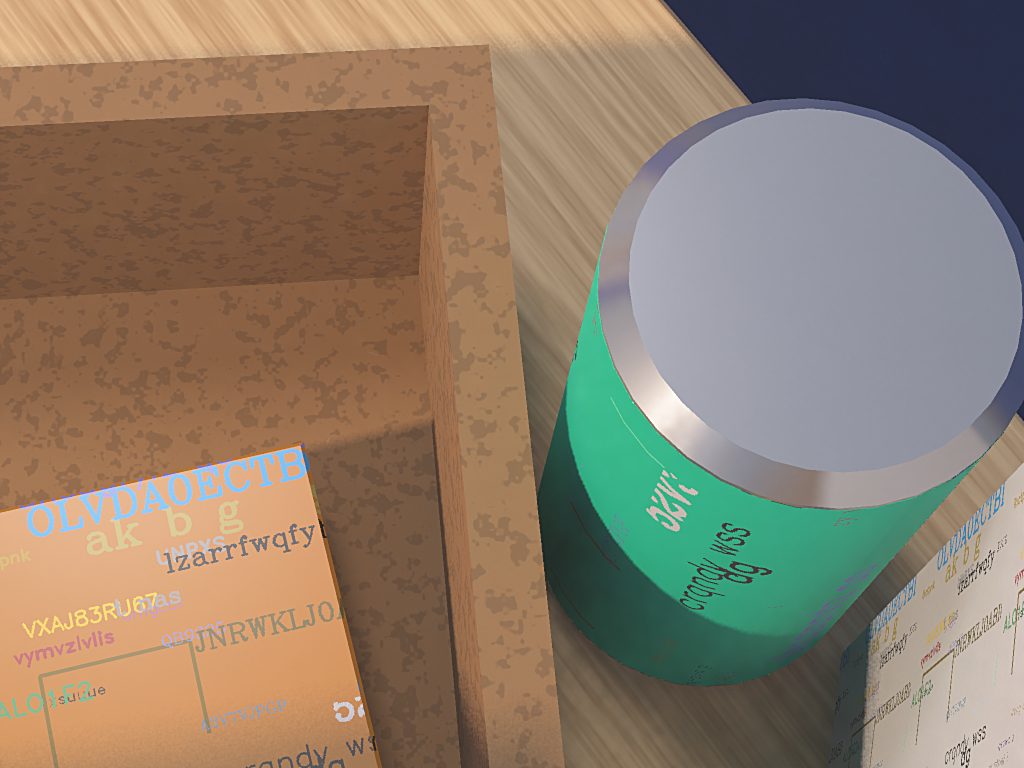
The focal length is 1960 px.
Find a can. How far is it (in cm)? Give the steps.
Location: (774, 384)
Edge pixels: (576, 345), (986, 452)
Size in the image = √((986 − 576)² + (452 − 345)²) = 424 px
Actual size ≈ 6.5 cm
Depth = focal length × actual size ÷ size in the image = 1960 × 6.5 ÷ 424 = 30.0 cm
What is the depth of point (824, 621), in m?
0.352
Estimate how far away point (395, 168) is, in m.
0.366
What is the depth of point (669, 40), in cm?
44.0
